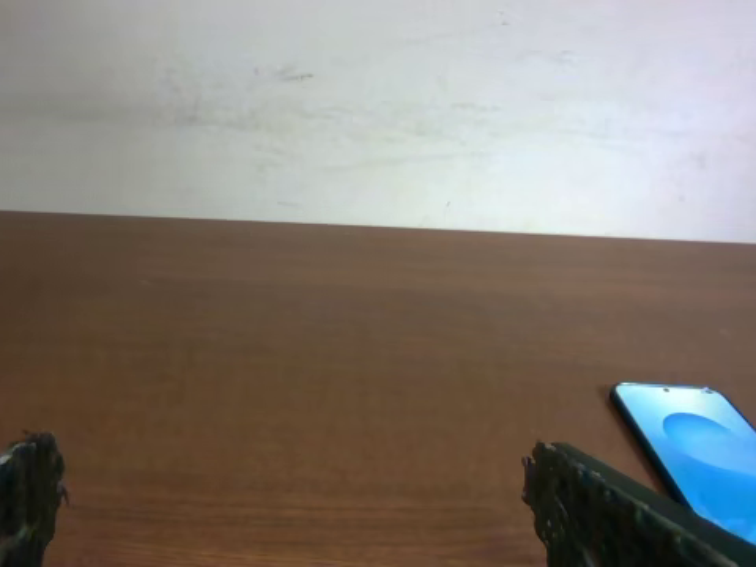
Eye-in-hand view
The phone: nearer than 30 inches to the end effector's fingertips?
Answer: yes
